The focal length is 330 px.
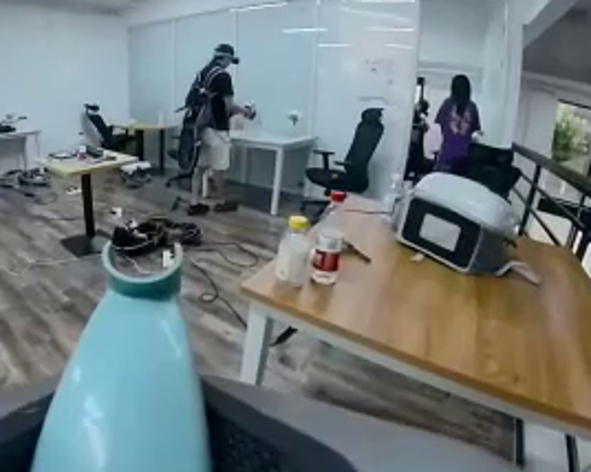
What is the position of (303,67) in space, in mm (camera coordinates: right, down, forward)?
(196, -1991, 3887)

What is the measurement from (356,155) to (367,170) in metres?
0.197

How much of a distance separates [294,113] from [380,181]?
4.080 feet

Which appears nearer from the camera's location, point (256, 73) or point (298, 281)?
point (298, 281)

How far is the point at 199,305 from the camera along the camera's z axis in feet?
6.397

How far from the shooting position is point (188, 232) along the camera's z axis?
2.652 metres

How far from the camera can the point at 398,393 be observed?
5.315 feet

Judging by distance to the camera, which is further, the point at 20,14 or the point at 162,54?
the point at 162,54

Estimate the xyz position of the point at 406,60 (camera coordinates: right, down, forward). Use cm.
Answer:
(129.6, -180.1, 352.7)

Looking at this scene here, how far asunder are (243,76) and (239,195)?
1606 mm

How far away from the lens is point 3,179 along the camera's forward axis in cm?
331.0

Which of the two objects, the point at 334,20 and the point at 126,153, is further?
the point at 126,153

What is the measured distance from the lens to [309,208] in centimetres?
394.4

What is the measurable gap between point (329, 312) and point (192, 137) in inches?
103.48

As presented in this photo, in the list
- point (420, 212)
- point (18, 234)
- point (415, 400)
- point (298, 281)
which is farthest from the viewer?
point (18, 234)

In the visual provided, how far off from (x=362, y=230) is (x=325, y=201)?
2.742m

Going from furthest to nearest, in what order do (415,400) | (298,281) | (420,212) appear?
(415,400) → (420,212) → (298,281)

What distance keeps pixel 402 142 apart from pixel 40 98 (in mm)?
4853

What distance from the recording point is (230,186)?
4.375 m

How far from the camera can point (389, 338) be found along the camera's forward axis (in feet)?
2.417

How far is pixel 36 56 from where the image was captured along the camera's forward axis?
334.8 centimetres

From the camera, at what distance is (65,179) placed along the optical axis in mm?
3837

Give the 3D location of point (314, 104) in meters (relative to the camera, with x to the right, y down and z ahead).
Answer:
(0.285, -1.537, 3.981)
